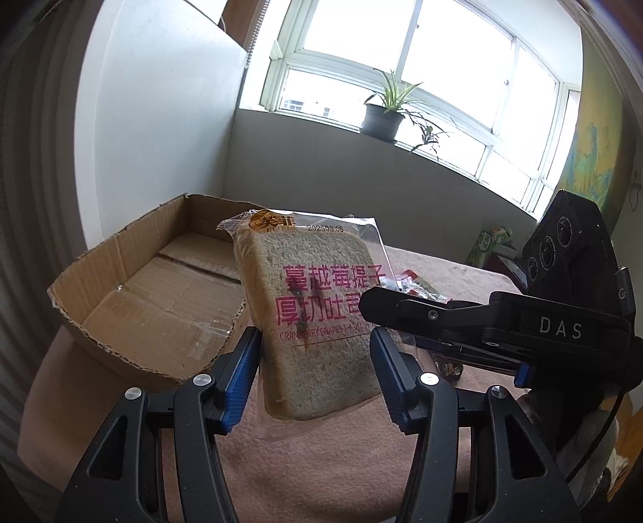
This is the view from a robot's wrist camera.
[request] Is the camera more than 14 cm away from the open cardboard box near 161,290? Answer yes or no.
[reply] yes
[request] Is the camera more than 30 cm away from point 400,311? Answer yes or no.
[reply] no
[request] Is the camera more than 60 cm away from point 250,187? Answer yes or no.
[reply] yes
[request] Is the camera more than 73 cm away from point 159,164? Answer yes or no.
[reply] no
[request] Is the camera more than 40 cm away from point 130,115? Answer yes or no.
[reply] no
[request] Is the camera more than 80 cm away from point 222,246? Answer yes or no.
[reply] no
